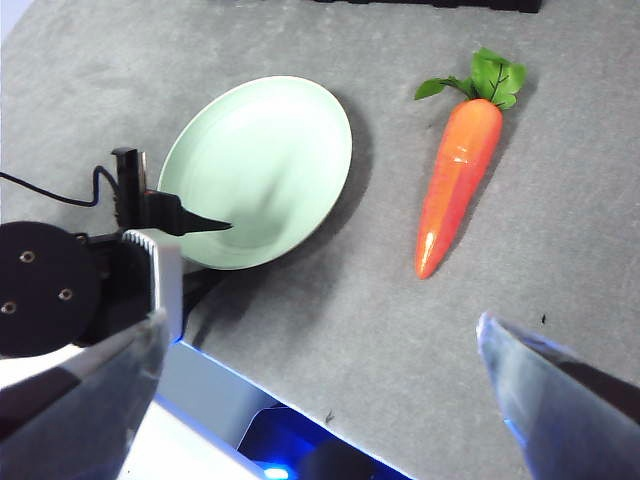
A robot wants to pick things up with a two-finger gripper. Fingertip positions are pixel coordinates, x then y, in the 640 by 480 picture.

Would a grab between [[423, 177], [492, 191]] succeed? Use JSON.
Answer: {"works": true}

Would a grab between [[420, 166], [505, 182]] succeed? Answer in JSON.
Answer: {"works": true}

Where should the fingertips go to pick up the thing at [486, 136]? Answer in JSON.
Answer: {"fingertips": [[419, 187], [486, 205]]}

